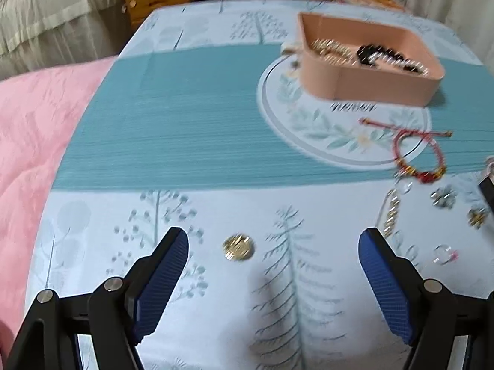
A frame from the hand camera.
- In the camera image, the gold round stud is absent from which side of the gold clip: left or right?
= right
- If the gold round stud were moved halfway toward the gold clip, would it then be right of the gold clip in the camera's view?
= no
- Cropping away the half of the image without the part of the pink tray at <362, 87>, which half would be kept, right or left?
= right
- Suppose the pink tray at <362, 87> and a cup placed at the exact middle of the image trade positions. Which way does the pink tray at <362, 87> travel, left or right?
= left
